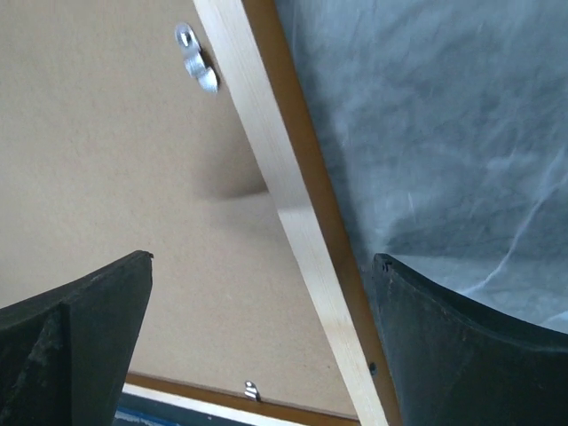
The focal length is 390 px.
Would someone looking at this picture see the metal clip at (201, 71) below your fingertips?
no
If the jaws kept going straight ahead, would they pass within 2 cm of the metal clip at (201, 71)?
no
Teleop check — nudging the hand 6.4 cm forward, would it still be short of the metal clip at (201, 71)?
no
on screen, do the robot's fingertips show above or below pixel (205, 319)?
above
